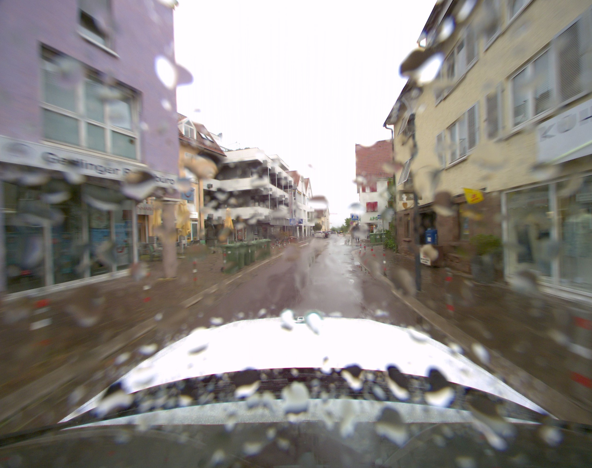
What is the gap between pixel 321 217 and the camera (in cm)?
7266

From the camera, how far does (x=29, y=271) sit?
5.46 meters

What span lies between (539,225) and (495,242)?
0.90 metres

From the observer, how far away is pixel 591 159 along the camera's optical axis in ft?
12.6

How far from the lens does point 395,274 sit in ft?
24.8

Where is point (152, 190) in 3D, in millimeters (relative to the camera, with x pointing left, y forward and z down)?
(4588, 6898, -1312)

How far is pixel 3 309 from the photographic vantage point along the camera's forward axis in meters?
4.33

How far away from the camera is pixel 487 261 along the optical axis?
5813mm

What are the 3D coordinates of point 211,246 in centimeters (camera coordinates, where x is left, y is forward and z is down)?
(675, 1681, 102)

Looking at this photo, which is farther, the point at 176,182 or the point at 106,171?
the point at 176,182

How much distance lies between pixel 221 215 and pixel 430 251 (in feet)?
80.8

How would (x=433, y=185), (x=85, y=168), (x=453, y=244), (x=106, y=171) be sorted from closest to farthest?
(x=85, y=168)
(x=106, y=171)
(x=453, y=244)
(x=433, y=185)

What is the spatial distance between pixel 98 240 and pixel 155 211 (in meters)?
9.98

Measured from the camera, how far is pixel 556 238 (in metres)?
5.07

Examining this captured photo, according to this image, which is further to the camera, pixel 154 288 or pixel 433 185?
pixel 433 185

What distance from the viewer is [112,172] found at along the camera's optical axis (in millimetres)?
5873

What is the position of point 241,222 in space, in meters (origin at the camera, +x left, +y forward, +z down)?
(7.64, 28.85, -1.26)

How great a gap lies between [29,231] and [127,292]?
108 inches

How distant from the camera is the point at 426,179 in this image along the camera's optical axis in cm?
994

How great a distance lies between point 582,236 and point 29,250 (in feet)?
42.2

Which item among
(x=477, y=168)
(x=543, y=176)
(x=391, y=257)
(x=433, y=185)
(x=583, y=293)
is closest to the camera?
(x=583, y=293)

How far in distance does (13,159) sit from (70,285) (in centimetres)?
326

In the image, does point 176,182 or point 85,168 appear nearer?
point 85,168
